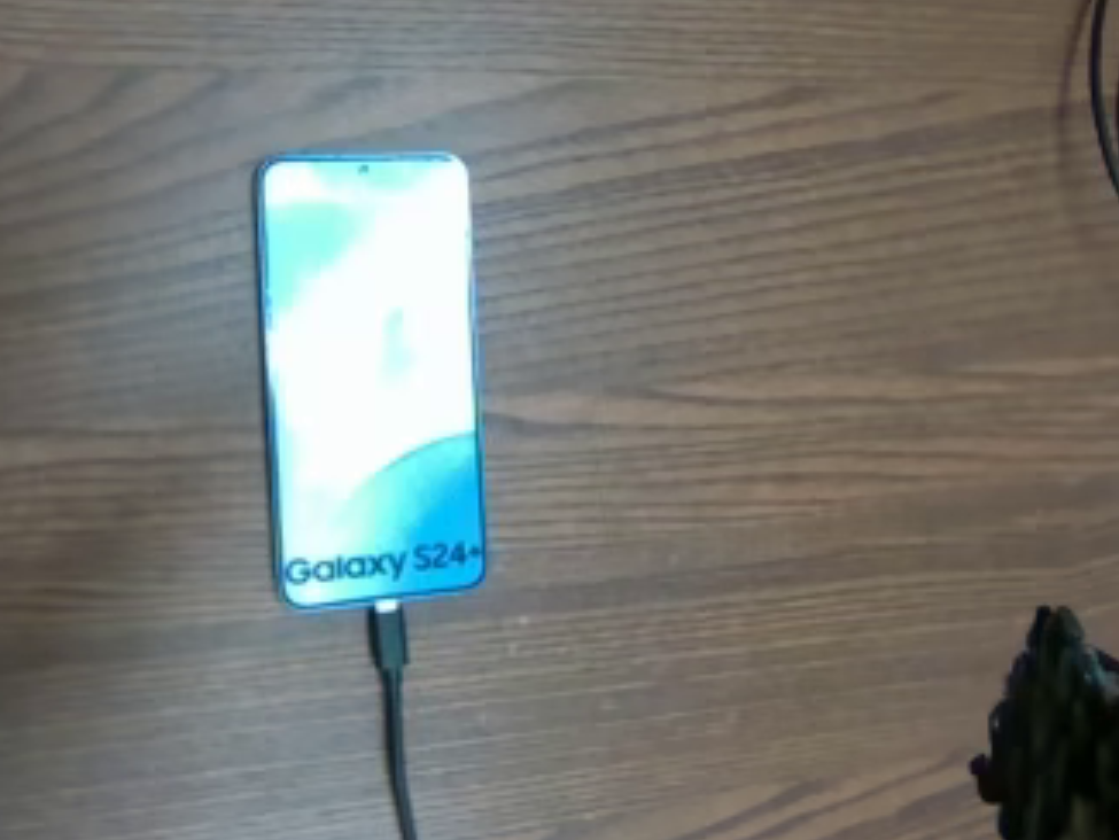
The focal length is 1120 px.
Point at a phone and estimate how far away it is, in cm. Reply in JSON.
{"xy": [359, 211], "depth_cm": 39.9}
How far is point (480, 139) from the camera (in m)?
0.422
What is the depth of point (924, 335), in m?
0.476
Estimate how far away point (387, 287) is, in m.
0.401
